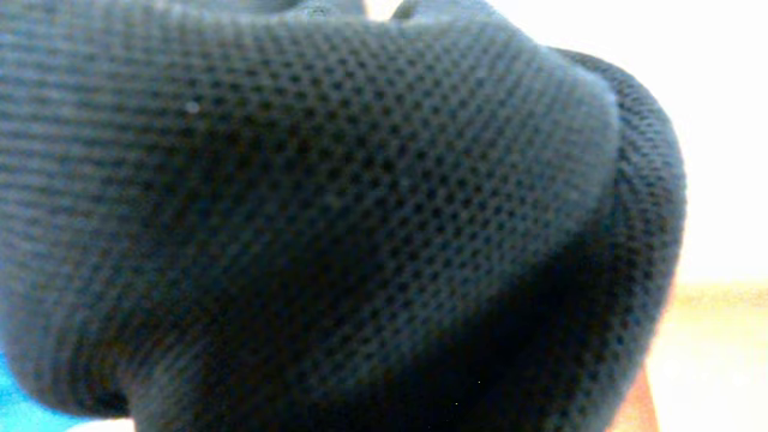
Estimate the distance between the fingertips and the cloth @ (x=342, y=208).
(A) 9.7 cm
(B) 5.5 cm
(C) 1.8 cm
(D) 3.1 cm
(B) 5.5 cm
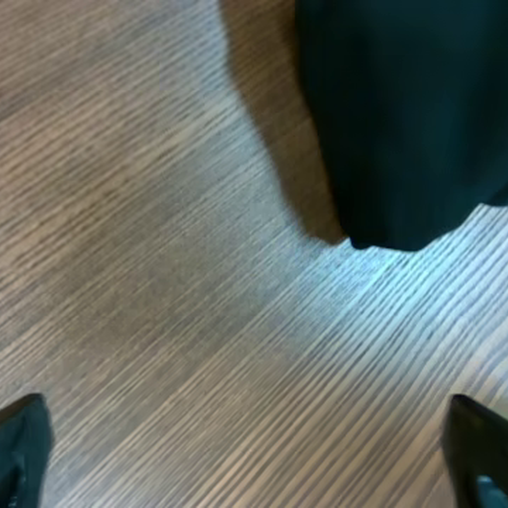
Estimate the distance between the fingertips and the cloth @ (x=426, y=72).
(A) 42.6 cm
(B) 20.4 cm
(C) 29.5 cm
(B) 20.4 cm
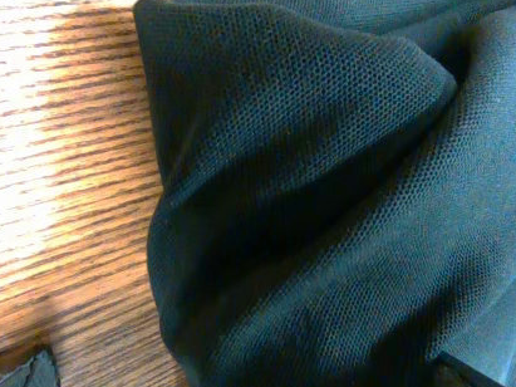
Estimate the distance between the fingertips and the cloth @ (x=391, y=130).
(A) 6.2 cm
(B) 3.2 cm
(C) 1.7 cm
(A) 6.2 cm
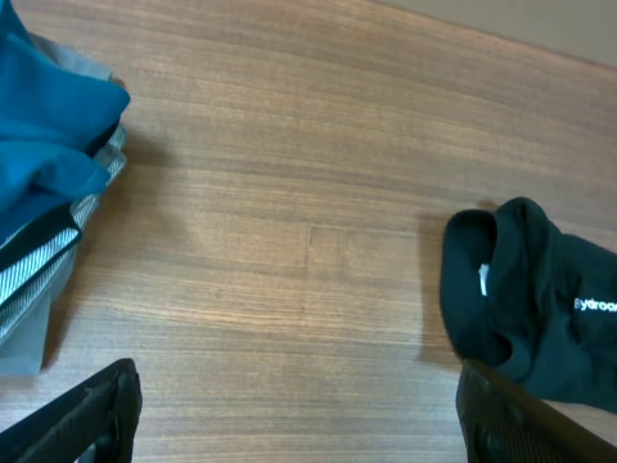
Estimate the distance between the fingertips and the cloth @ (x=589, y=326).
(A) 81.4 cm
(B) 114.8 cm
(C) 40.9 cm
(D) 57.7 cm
(C) 40.9 cm
